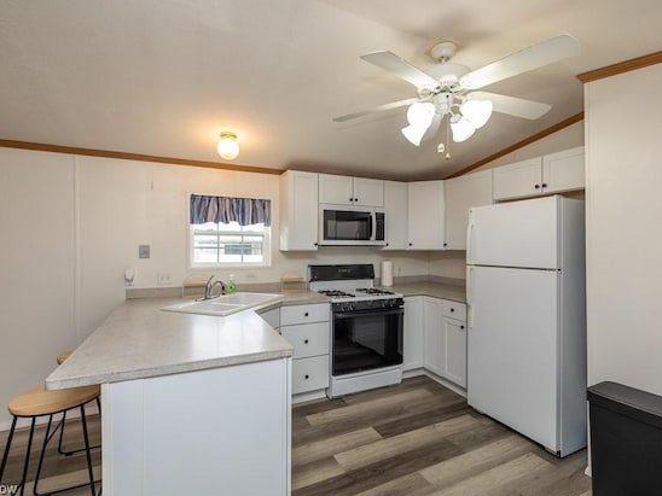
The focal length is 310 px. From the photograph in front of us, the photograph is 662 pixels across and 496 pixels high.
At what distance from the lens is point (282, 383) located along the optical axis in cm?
152

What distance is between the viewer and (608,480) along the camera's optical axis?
1.66 meters

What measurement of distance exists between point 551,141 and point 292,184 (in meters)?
2.47

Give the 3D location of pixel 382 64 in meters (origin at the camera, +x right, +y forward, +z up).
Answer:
(0.21, 1.25, 0.75)

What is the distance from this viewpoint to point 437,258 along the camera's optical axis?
4.10m

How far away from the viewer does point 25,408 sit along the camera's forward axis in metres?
1.53

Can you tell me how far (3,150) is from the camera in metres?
2.49

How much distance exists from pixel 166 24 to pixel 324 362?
2.68 metres

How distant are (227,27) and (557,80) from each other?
2119 mm

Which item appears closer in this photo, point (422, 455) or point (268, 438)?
point (268, 438)

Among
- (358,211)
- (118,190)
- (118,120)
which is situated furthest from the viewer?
(358,211)

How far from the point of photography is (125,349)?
149 centimetres

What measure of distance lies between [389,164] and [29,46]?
2.88m

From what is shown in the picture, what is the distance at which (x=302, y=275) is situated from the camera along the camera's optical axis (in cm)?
350

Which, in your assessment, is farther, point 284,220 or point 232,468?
point 284,220

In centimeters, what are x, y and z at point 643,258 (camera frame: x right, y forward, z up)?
(179, 175, -6)

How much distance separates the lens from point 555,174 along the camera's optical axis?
2507 mm

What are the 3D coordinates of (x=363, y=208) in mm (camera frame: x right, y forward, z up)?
(369, 3503, 451)

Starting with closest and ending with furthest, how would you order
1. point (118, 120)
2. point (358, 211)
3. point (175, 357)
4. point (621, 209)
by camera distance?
point (175, 357) < point (621, 209) < point (118, 120) < point (358, 211)

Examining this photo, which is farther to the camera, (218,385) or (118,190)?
(118,190)

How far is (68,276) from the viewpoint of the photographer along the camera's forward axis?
267 centimetres

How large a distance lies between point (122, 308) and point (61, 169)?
1300 mm

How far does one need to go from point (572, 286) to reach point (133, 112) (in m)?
3.33
